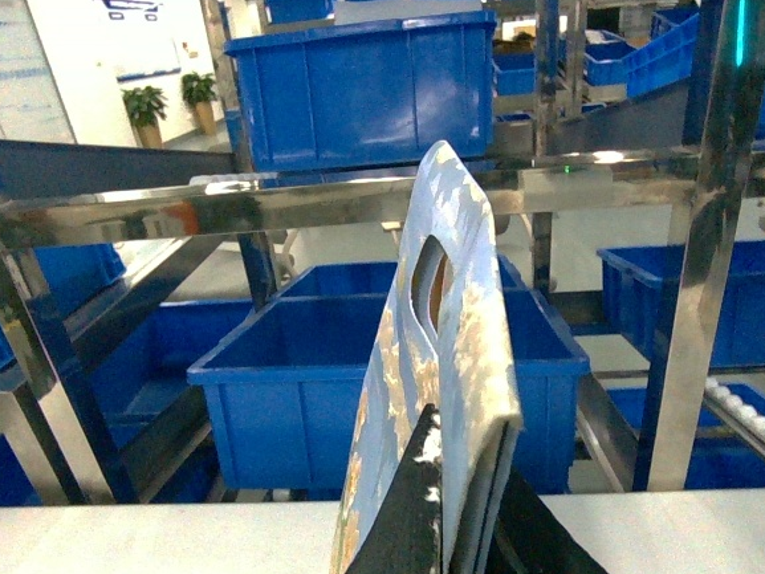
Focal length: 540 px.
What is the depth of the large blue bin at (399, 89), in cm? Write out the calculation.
Actual span ~ 31.9 cm
Opposite edges: (245, 103), (489, 82)
Apparent span = sqrt((489 - 245)**2 + (103 - 82)**2) = 245 px
Depth = focal length * actual span / apparent span = 540 * 31.9 / 245 = 70.3 cm
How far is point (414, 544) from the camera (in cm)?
6.5
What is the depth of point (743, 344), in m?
0.915
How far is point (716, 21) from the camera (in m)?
0.367
